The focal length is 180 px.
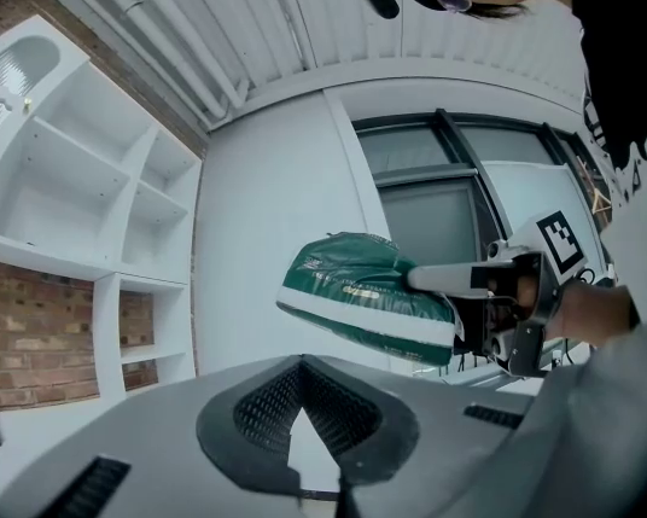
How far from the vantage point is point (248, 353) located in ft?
2.64

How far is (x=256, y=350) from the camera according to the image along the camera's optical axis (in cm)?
80.2

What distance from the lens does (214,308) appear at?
0.89m

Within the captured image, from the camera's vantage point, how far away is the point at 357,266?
17.7 centimetres

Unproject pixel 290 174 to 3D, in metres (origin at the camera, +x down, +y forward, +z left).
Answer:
(-0.497, 1.006, 0.186)

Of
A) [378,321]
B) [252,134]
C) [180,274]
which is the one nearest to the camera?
[378,321]

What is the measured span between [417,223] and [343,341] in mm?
939

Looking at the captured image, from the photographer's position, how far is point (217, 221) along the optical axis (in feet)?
3.32

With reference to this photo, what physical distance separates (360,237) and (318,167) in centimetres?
93.9

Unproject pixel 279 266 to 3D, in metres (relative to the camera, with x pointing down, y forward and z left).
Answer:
(0.035, 0.885, 0.218)

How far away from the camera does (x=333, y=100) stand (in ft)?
3.63

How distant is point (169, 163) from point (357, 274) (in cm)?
104.1

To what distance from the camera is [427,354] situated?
4.79 inches

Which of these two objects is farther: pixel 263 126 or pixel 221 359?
pixel 263 126

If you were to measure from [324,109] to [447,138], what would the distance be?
1072 millimetres

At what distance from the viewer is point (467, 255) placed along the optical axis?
114.0cm

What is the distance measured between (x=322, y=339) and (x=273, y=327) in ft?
0.81

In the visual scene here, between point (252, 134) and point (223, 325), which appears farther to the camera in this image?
point (252, 134)

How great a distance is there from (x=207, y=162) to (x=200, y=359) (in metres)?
1.42

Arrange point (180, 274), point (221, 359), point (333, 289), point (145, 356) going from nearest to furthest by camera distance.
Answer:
point (333, 289) → point (145, 356) → point (180, 274) → point (221, 359)

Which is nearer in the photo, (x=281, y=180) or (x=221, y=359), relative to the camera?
(x=221, y=359)

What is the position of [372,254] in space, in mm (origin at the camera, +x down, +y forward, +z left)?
(-5, 184, -50)

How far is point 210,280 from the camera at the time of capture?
92.8 cm
